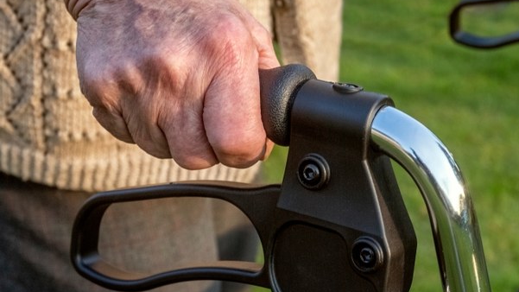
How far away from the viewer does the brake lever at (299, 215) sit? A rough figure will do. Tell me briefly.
The brake lever at (299, 215) is at a depth of 77 centimeters.
